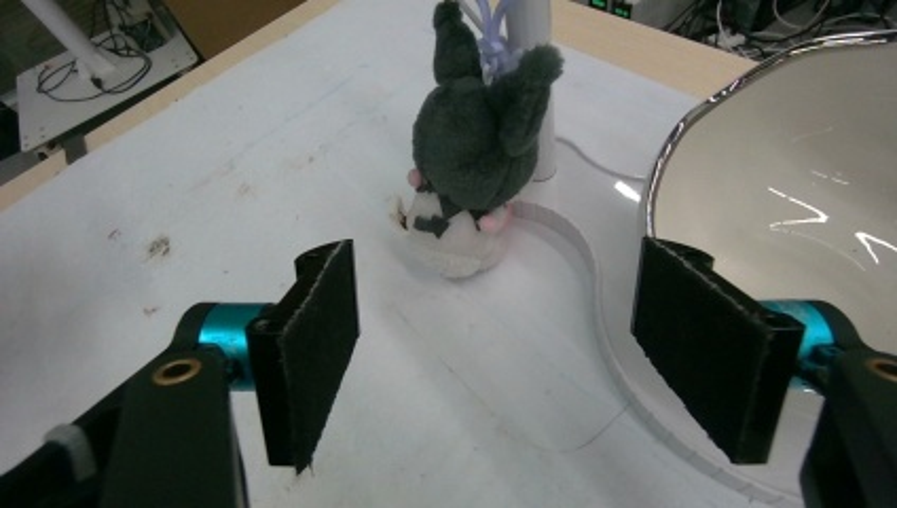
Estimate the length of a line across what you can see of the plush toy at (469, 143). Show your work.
Real size: about 5.8 cm
Edges: (413, 129), (536, 161)
Size in the image = sqrt((536 - 413)^2 + (161 - 129)^2) = 127 px
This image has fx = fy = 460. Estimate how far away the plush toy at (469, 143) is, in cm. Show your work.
Distance = focal length * real size / size in the image = 460 * 5.8 / 127 = 21.0 cm
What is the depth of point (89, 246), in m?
0.349
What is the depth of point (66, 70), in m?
1.851
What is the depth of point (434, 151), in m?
0.205
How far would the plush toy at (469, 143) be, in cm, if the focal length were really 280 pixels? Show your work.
Distance = focal length * real size / size in the image = 280 * 5.8 / 127 = 12.8 cm
